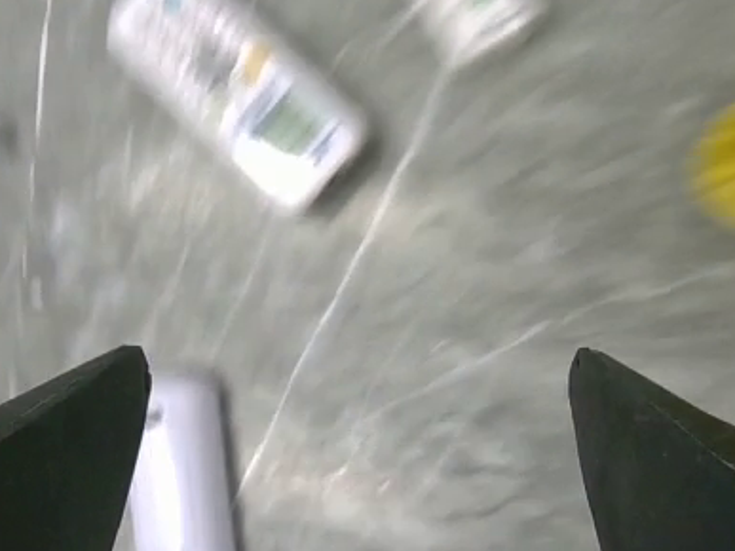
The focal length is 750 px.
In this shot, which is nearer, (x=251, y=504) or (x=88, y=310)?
(x=251, y=504)

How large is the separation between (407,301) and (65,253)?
177mm

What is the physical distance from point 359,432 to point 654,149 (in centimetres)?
17.2

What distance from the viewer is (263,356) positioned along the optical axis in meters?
0.34

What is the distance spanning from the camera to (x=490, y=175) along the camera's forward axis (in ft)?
1.05

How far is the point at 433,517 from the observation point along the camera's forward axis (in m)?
0.32

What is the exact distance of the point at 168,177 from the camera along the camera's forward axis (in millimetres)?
361

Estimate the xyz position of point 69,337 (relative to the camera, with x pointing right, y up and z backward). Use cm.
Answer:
(-14.8, -3.1, -37.2)

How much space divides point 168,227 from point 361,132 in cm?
10.9

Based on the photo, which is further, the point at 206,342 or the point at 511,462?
the point at 206,342

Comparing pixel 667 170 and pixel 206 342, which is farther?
pixel 206 342

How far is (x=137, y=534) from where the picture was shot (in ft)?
1.15

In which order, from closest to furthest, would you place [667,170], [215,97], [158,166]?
[667,170] < [215,97] < [158,166]

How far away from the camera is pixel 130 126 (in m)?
0.37

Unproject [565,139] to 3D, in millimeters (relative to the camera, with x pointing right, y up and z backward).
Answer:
(83, 57, -311)

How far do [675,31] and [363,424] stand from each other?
211 millimetres

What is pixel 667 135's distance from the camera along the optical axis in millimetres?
300

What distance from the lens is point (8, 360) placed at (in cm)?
38.2

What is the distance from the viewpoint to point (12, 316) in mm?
382

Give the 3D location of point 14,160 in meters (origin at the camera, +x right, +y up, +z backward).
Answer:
(-0.182, 0.059, -0.386)

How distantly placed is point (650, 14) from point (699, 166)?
0.07 meters

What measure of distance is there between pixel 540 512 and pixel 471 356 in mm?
70

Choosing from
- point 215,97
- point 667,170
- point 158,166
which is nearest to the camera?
point 667,170
